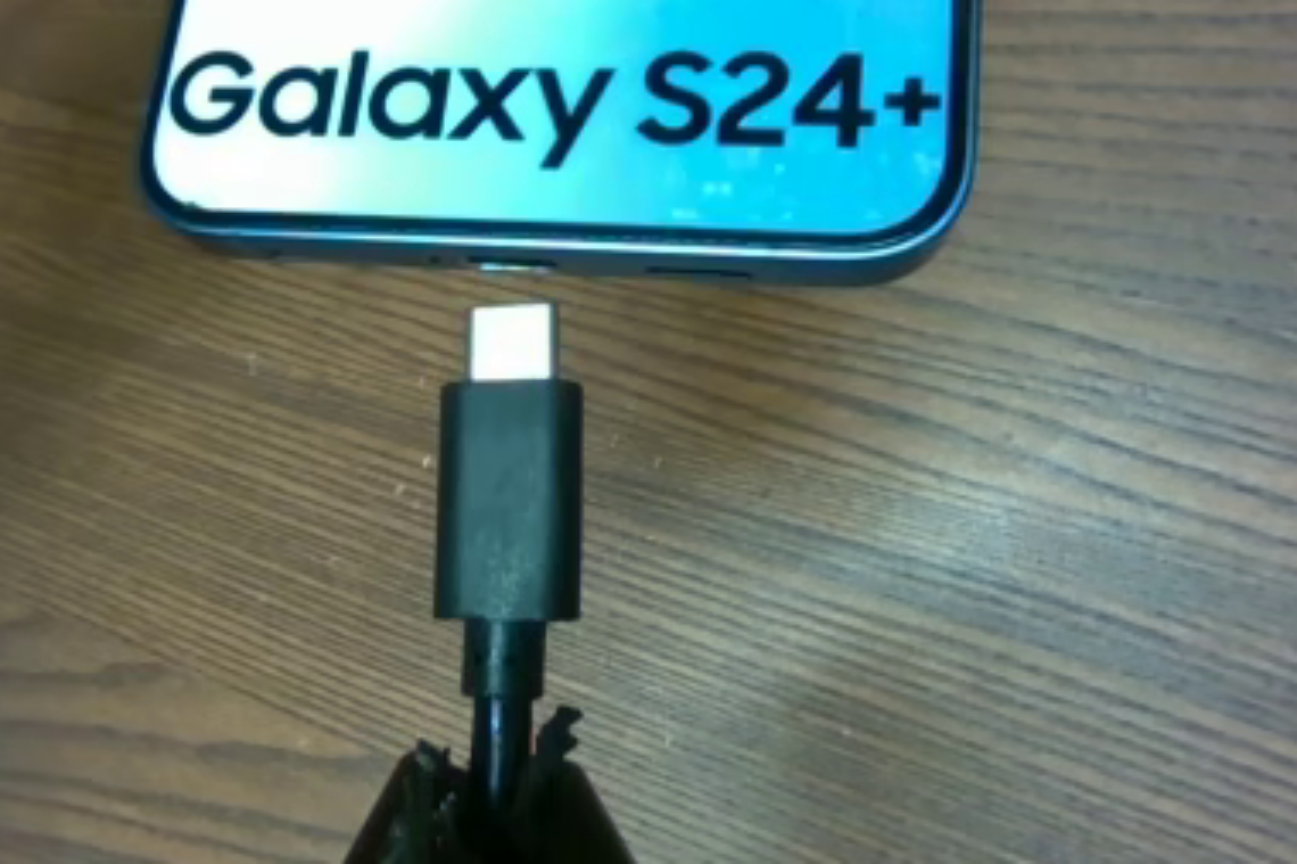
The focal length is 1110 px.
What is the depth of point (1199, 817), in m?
0.238
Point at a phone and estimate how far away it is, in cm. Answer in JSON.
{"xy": [571, 39], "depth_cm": 9.7}
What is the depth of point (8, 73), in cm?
39.1
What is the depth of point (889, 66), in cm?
9.2
